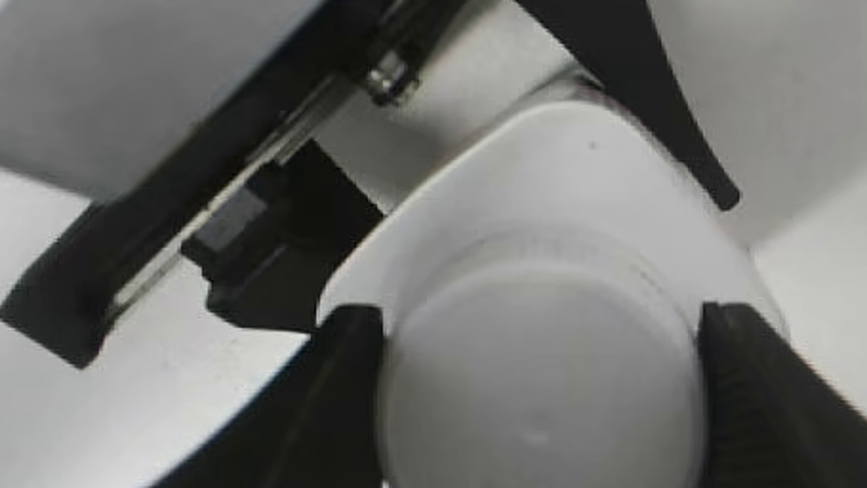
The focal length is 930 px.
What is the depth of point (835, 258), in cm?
21.4
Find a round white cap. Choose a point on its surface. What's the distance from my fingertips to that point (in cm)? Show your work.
Where the fingertips would meet: pixel (544, 377), depth ~ 12.1 cm
Round white cap: pixel (538, 418), depth ~ 10.2 cm
Forward = object depth - fingertip depth = 10.2 - 12.1 = -1.9 cm
Right of the fingertips ~ -0.1 cm
Down from the fingertips ~ 0.0 cm
Total distance = sqrt(forward**2 + right**2 + down**2) = sqrt((-1.9)**2 + (-0.1)**2 + 0.0**2) = 1.9 cm
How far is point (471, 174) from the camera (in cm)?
12.0
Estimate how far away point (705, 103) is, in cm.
21.4
